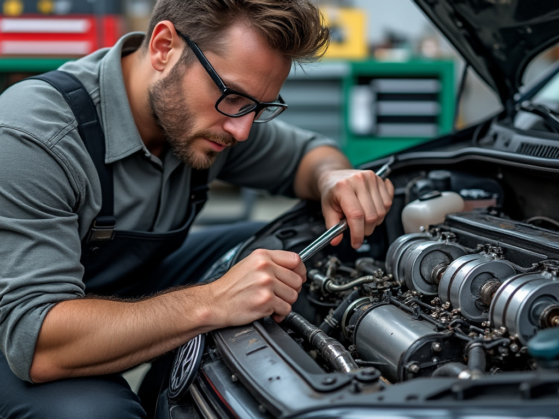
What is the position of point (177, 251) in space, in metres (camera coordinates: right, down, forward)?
(-0.34, 0.14, 2.07)

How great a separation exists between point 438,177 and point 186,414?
0.89 m

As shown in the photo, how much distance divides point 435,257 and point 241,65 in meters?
0.60

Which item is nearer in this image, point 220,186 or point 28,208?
point 28,208

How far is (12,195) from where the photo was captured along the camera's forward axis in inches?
49.2

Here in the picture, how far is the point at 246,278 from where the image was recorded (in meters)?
1.22

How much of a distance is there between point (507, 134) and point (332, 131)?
2877 mm

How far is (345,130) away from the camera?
457 centimetres

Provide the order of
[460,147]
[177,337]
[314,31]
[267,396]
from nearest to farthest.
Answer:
1. [267,396]
2. [177,337]
3. [314,31]
4. [460,147]

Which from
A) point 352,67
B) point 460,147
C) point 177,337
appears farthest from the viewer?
point 352,67

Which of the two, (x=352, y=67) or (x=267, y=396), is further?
(x=352, y=67)

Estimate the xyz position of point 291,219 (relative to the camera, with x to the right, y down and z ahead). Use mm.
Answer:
(33, 27, 1762)

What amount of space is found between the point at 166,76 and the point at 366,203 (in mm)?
580

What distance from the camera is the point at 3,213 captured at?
1248 mm

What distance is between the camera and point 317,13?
60.6 inches

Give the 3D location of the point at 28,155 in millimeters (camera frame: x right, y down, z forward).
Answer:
(-533, -114, 1293)

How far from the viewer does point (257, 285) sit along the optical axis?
3.96ft

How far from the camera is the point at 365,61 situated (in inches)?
175

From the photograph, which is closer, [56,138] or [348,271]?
[56,138]

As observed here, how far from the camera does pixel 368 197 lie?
1548 millimetres

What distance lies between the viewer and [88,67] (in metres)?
1.62

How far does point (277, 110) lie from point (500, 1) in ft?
2.16

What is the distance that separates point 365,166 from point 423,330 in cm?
79
